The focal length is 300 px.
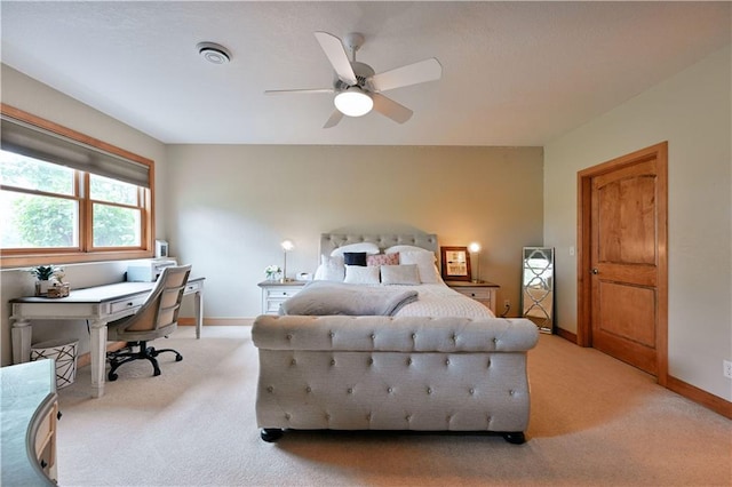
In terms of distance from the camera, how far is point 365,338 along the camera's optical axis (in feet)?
5.86

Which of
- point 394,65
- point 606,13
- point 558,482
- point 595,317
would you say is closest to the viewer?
point 558,482

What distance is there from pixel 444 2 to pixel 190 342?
166 inches

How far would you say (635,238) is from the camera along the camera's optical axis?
311cm

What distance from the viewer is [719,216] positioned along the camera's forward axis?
2305 mm

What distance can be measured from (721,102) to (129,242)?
20.0ft

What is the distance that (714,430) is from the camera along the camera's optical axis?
2.03 m

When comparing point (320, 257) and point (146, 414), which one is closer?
point (146, 414)

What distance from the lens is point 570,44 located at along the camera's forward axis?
216 centimetres

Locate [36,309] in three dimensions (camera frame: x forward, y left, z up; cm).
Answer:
(243, 264, -53)

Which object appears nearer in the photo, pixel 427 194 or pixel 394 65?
pixel 394 65

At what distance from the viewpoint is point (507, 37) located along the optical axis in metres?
2.09

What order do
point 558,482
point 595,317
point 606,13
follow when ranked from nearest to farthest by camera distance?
point 558,482 → point 606,13 → point 595,317

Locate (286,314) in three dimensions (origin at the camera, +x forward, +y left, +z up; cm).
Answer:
(207, 54, -49)

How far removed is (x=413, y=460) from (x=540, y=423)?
99 cm

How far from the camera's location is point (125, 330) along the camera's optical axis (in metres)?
2.75

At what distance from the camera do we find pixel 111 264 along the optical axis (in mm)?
3463

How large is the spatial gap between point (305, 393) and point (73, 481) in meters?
1.23

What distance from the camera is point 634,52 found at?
2.27 m

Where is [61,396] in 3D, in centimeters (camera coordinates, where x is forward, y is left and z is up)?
(244, 244, -122)

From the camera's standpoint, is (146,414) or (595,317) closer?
(146,414)

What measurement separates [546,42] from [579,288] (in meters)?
2.91

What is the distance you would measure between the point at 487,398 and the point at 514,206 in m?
3.45
